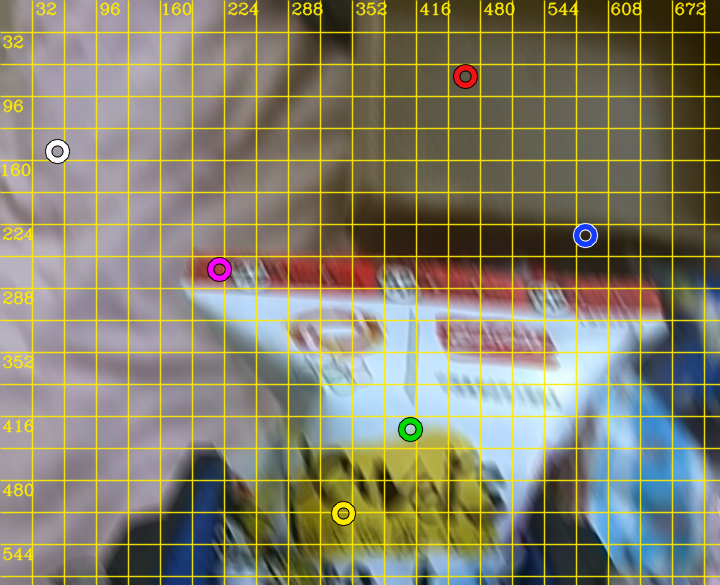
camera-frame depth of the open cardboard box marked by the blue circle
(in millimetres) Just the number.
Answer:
255
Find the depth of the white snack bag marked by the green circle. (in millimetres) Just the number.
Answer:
95
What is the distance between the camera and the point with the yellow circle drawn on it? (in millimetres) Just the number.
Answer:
92
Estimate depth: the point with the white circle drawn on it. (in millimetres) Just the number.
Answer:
317
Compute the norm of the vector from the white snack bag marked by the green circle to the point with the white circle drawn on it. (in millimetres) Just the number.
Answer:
310
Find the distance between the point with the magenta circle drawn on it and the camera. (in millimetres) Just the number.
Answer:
116
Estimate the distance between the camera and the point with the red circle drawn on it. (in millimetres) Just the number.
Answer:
343
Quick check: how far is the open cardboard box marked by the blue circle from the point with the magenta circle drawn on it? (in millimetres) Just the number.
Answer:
190
